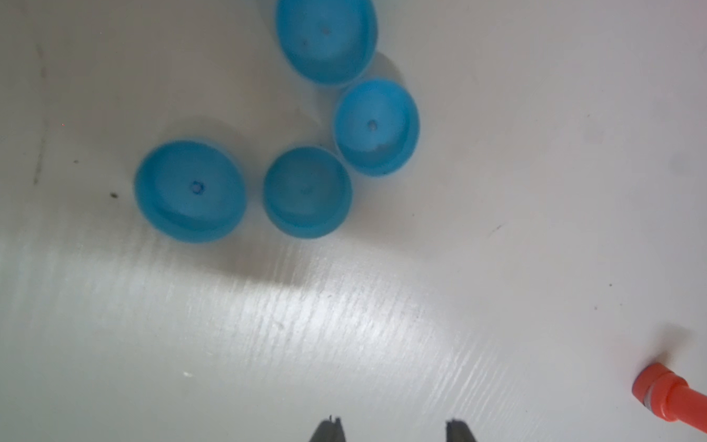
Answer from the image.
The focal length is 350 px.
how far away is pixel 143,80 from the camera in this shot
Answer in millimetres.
94 millimetres.

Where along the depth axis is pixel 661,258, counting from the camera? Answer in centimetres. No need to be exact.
16 centimetres.

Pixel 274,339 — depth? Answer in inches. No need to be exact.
5 inches.

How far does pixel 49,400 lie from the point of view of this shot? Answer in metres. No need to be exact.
0.12 metres.

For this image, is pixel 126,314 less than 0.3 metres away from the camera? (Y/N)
Y.

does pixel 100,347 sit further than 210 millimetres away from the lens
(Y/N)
N.

